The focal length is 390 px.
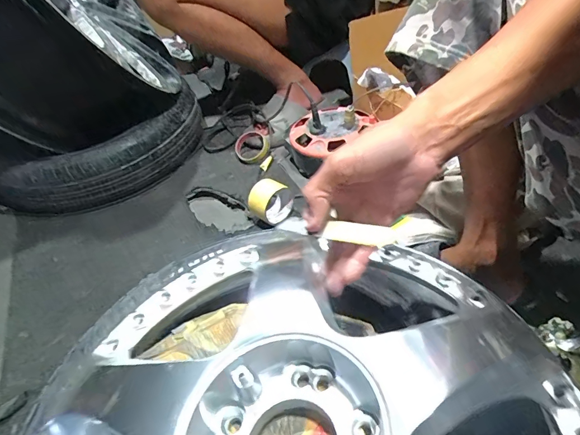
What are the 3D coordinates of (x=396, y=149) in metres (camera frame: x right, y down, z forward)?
(0.085, -0.054, 0.301)

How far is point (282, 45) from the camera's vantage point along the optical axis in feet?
3.23

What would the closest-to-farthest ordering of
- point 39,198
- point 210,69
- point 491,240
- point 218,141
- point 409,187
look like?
point 409,187 → point 491,240 → point 39,198 → point 218,141 → point 210,69

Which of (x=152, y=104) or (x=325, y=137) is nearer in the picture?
(x=325, y=137)

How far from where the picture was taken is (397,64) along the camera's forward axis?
54.6 centimetres

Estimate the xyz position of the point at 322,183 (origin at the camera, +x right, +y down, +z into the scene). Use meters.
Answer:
(0.027, -0.027, 0.308)

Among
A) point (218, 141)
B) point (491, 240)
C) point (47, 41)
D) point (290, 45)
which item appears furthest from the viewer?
point (218, 141)

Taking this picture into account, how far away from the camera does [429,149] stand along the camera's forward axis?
0.31 meters

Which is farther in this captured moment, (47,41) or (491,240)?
(47,41)

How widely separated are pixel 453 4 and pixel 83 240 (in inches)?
32.47

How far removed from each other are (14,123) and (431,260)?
2.759 ft

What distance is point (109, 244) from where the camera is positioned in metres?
0.84

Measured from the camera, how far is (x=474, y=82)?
30.6 centimetres

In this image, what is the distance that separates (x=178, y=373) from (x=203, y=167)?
75.1 centimetres

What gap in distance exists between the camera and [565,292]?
1.877ft

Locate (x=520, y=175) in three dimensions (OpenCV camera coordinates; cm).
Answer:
(30.4, -5.6, 48.9)

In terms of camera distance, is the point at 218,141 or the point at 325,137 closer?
the point at 325,137

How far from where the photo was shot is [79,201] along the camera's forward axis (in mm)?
894

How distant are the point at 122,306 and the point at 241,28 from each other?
696 millimetres

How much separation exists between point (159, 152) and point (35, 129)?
0.798 ft

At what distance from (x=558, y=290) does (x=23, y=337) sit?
867mm

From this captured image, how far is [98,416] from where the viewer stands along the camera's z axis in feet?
1.04

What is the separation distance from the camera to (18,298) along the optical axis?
75.2 cm
